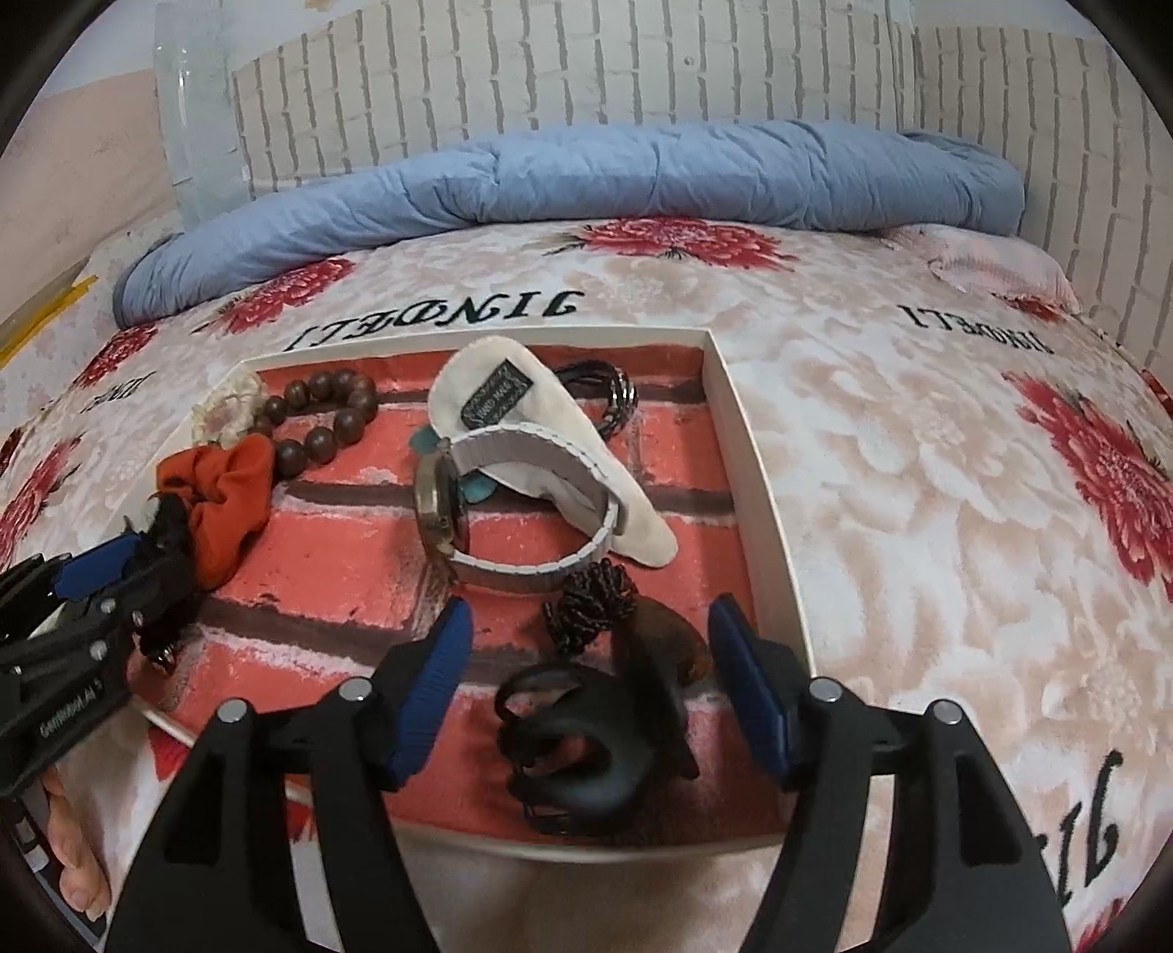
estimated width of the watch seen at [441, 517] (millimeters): 67
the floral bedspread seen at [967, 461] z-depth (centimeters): 19
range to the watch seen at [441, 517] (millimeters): 140
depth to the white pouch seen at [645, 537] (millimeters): 164
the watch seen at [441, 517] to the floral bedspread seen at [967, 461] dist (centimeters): 26
